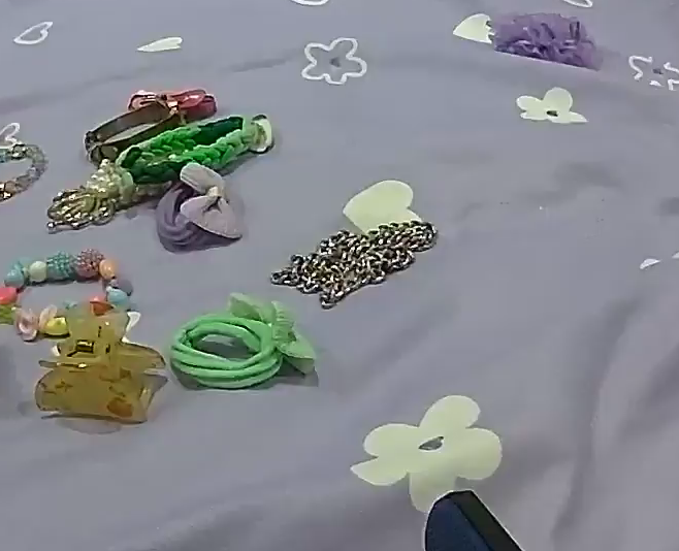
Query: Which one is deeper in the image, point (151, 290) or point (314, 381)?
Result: point (151, 290)
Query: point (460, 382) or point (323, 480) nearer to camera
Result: point (323, 480)
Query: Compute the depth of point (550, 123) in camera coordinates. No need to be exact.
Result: ~35 centimeters
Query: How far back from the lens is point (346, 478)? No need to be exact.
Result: ~17 centimeters
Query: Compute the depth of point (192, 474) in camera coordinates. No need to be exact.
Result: ~17 centimeters
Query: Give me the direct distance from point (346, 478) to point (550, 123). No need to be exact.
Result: ~26 centimeters
